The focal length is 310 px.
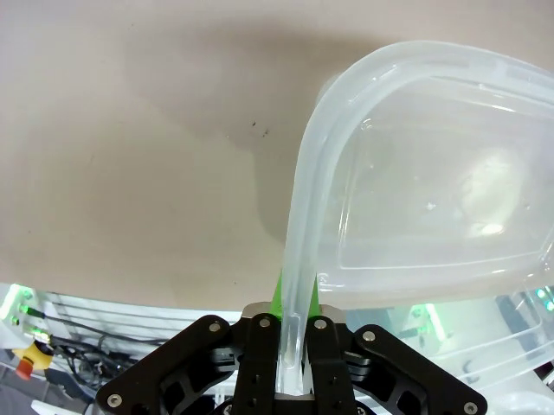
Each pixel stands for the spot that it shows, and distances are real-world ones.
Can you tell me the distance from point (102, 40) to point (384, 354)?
0.636ft

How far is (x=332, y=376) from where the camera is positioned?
8.5 centimetres

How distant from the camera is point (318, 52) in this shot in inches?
5.78

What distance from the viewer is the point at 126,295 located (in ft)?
0.772

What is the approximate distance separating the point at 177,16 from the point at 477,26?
0.557 ft

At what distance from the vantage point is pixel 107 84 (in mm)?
146

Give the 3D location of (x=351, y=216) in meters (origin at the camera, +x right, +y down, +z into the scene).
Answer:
(0.046, 0.003, 0.191)

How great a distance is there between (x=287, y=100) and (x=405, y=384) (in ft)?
0.466

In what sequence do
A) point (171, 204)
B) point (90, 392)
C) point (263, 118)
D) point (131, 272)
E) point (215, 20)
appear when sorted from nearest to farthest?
1. point (215, 20)
2. point (263, 118)
3. point (171, 204)
4. point (131, 272)
5. point (90, 392)

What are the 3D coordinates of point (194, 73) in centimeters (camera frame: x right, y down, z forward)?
(-4.3, -7.2, 14.9)

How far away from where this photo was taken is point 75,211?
188 millimetres

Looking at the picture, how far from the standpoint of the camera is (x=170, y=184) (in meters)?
0.183

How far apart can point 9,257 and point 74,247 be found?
0.294 ft

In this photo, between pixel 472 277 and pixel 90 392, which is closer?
pixel 472 277

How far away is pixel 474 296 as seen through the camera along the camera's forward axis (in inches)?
9.65

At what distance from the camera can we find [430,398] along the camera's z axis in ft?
0.238

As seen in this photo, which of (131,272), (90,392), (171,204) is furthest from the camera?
(90,392)

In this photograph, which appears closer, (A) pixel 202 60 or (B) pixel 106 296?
(A) pixel 202 60

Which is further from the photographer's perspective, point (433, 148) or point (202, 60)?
point (433, 148)

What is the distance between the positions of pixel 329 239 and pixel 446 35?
14.6 cm

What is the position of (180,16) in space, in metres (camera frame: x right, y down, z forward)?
(-0.049, -0.098, 0.131)

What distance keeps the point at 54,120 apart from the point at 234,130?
11.4cm

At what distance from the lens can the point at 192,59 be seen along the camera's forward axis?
145mm
